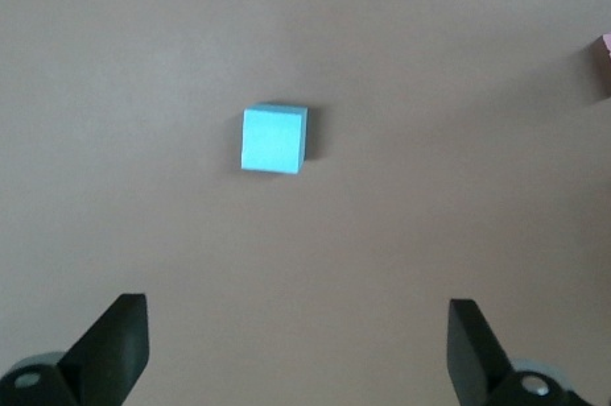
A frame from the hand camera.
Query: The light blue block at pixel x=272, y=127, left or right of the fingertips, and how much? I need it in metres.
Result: left by 0.050 metres
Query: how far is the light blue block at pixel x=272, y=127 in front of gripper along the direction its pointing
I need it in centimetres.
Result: about 35.9 centimetres
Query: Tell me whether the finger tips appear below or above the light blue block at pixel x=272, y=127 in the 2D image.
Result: below
